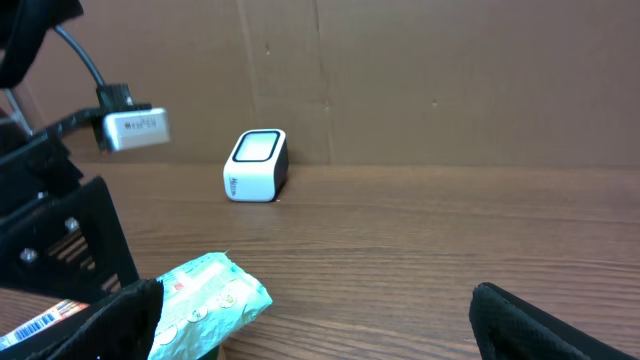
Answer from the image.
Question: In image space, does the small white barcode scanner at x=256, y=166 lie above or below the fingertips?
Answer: The small white barcode scanner at x=256, y=166 appears above the fingertips in the camera image.

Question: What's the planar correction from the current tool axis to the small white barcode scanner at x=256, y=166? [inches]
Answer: The gripper should go 3.9 in to the left and 5.0 in down.

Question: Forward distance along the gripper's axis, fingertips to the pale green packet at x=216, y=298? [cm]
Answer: 8.7 cm or so.

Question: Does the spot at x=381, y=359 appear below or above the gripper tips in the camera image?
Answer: The spot at x=381, y=359 appears below the gripper tips in the camera image.

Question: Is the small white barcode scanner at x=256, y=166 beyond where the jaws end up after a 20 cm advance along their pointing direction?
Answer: yes

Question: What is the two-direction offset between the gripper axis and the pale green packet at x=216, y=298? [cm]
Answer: To center the pale green packet at x=216, y=298 on the tool axis, the gripper moves 6.6 cm to the left and 8.7 cm down.

